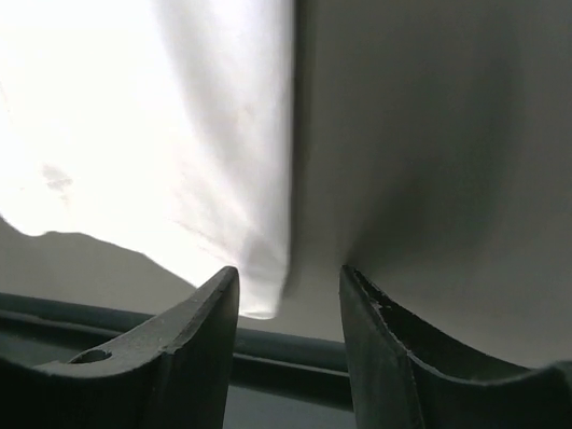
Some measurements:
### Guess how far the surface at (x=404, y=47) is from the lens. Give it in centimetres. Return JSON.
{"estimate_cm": 10.6}

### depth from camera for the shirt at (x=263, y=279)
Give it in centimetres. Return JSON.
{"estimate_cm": 16.8}

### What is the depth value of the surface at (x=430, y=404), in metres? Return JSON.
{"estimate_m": 0.055}

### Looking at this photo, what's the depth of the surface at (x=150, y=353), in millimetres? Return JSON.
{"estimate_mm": 76}

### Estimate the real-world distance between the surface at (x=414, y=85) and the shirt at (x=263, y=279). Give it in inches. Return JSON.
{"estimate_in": 3.7}

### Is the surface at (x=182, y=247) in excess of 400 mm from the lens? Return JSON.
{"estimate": false}

